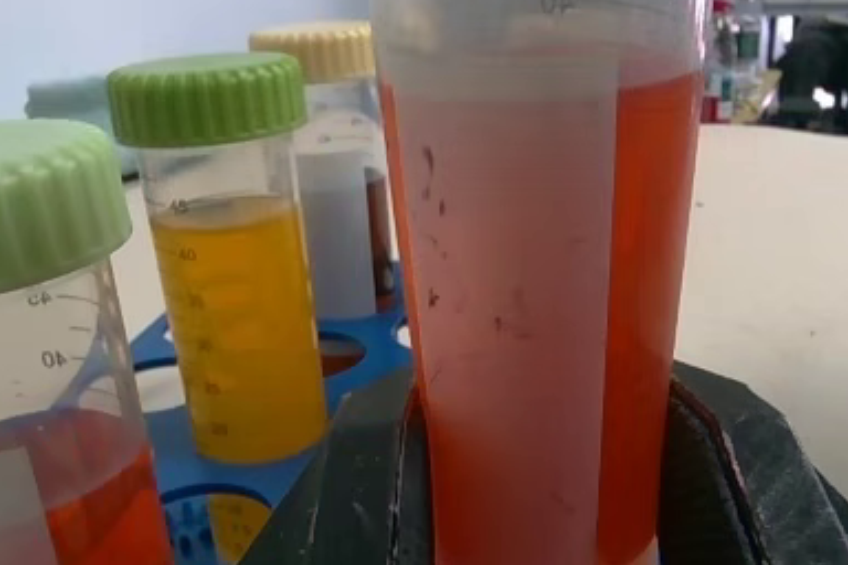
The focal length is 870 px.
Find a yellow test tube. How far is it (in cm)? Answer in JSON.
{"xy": [208, 124], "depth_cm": 14.4}
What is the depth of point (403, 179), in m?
0.08
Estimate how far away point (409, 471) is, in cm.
8.1
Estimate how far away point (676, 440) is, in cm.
8.6
